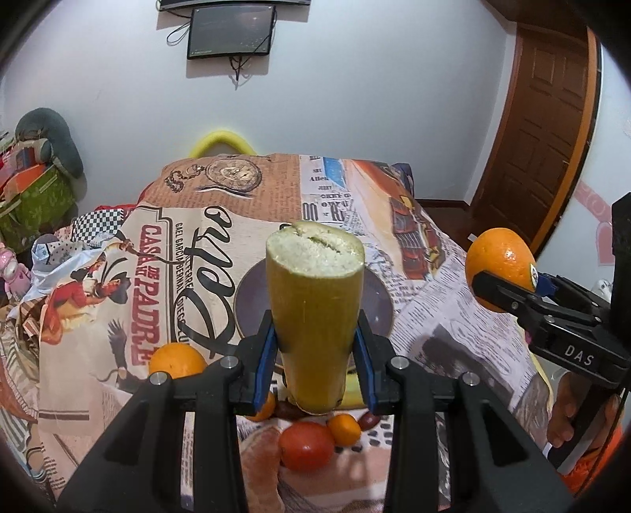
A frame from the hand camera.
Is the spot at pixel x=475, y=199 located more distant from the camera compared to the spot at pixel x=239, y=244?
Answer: yes
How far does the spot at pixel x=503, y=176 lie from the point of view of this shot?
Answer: around 152.9 cm
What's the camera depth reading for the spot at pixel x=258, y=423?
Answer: around 18.6 cm
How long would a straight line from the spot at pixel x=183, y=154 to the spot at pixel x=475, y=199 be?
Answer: around 233.6 cm
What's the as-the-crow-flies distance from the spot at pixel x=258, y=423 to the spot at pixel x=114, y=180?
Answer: around 147.4 cm
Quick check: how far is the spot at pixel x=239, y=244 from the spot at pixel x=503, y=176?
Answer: around 215.6 cm
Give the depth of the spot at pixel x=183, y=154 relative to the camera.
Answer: around 108.3 cm
